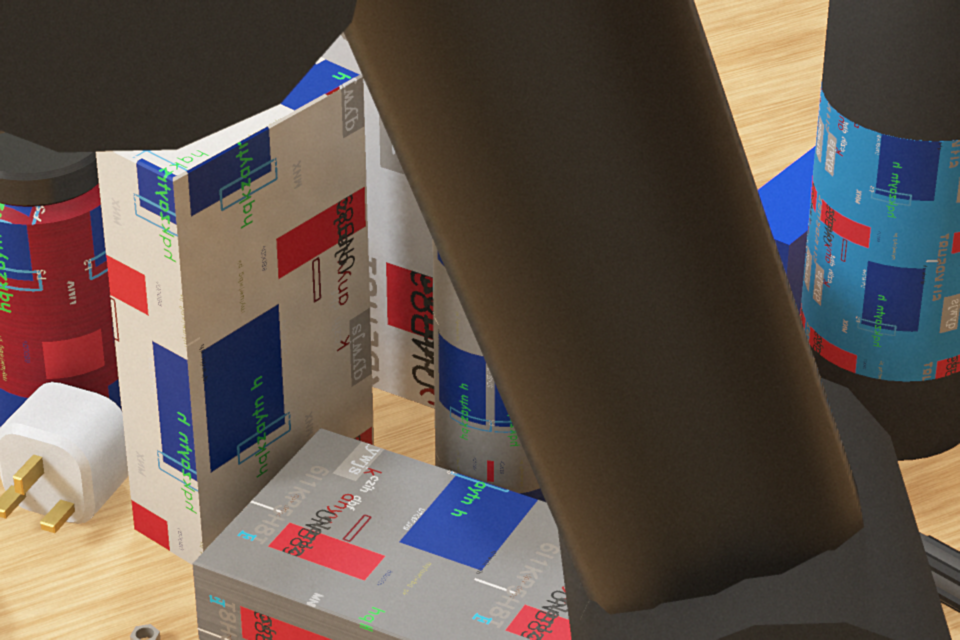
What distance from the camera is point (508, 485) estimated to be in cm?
96.3

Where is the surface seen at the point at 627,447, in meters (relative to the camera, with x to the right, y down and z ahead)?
(0.036, 0.031, 0.619)

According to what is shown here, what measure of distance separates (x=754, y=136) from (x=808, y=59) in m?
0.084

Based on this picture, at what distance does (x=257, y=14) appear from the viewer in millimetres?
481

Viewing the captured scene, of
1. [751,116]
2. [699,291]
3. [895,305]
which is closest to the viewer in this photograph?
[699,291]

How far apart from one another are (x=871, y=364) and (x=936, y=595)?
0.318m

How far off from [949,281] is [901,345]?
0.109 feet

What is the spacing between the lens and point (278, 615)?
2.951 ft

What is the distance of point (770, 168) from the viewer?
120.0 cm

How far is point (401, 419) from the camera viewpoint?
103.9 centimetres

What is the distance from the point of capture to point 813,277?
39.28 inches

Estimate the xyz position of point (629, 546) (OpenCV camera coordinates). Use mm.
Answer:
(38, 58, 641)

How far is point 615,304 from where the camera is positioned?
592 mm

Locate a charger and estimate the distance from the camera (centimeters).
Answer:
(62, 455), 96.0 centimeters

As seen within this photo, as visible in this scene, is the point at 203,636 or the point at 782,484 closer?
the point at 782,484

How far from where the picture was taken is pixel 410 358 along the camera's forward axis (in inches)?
40.78

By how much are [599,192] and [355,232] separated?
0.383 m
